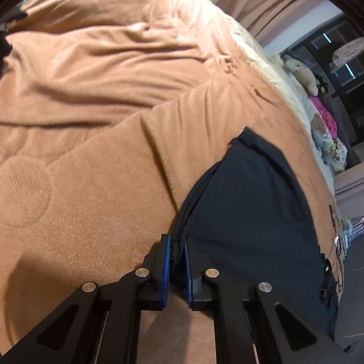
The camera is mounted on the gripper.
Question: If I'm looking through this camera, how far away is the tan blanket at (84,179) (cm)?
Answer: Approximately 10.9 centimetres.

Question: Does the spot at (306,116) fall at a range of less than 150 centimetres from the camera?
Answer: yes

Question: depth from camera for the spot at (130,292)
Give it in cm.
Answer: 5.8 centimetres or so.

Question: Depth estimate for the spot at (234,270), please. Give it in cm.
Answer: Around 13.0 centimetres.

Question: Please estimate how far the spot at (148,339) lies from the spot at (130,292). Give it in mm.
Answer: Approximately 68 millimetres.

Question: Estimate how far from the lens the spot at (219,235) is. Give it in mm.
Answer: 140 millimetres from the camera.

